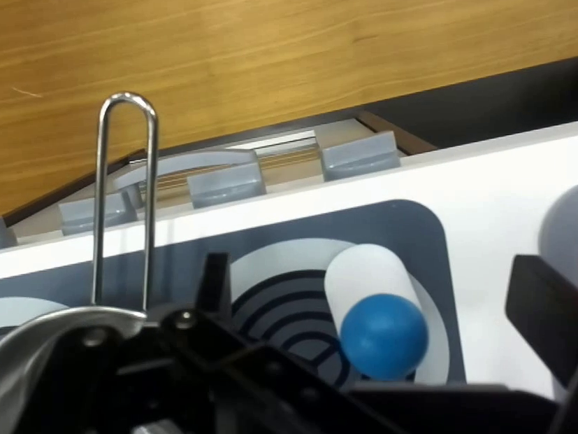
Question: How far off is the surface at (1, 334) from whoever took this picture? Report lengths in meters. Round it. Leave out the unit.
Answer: 0.22

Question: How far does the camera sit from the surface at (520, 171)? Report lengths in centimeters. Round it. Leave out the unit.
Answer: 20

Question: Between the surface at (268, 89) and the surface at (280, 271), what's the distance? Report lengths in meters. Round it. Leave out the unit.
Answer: 0.50

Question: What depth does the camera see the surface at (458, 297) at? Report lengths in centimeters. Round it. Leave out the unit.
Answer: 21

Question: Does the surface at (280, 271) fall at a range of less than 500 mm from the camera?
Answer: Yes

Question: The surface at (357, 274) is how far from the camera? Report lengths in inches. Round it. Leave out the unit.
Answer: 8

